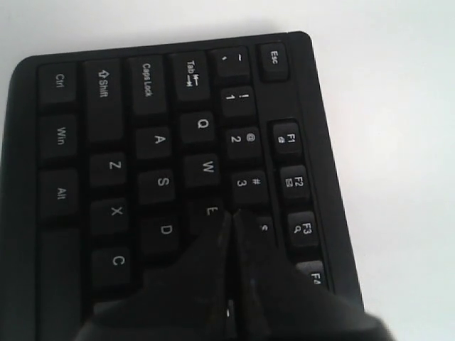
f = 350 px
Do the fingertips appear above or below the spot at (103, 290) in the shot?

above

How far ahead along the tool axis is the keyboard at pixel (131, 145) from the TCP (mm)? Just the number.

38

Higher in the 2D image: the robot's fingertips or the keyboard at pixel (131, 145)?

the keyboard at pixel (131, 145)

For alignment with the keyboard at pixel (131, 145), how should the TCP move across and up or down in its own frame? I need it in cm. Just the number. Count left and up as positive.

(4.1, 2.7)

